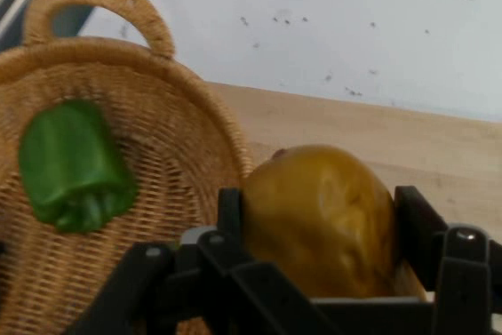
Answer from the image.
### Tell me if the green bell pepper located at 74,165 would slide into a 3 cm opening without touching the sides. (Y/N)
N

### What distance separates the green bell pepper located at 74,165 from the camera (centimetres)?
34.7 cm

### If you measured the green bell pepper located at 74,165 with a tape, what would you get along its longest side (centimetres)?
9.1 cm

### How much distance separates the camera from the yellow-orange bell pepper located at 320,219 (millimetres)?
156 mm

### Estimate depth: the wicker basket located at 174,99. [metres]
0.386 m

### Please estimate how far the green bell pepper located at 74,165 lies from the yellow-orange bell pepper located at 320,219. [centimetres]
22.7 cm

